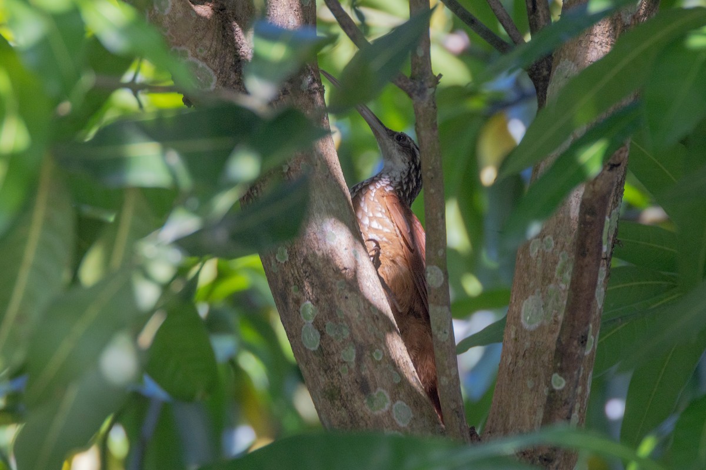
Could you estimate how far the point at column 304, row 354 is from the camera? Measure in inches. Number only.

24.3

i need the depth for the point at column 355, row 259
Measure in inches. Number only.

24.7

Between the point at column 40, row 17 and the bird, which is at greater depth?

bird

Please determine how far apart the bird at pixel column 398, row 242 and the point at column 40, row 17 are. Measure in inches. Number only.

17.3

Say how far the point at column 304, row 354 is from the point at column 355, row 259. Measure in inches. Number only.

2.4

